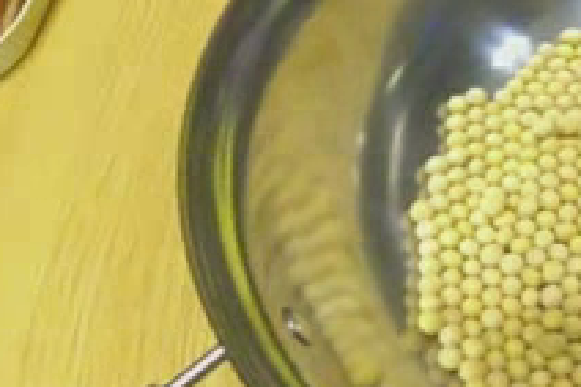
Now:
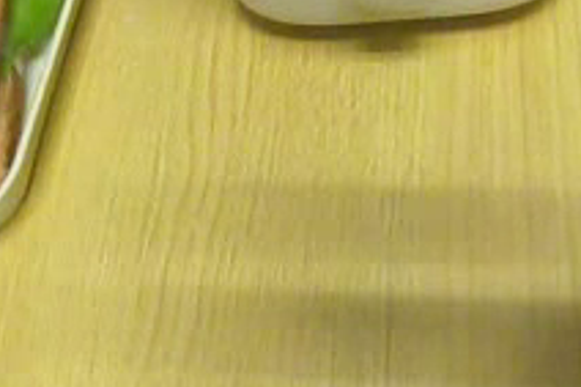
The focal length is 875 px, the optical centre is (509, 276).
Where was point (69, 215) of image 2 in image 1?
[57, 59]
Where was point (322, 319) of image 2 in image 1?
hidden
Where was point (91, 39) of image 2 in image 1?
out of view
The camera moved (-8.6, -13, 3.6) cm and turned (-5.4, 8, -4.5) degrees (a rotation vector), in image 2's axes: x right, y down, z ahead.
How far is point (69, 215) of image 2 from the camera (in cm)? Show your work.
In image 1: (57, 59)
Lens distortion: too large to triangulate
Depth by eye ~ 25.2 cm
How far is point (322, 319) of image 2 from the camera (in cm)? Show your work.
In image 1: hidden, so can't triangulate
Depth by eye ~ 24.0 cm
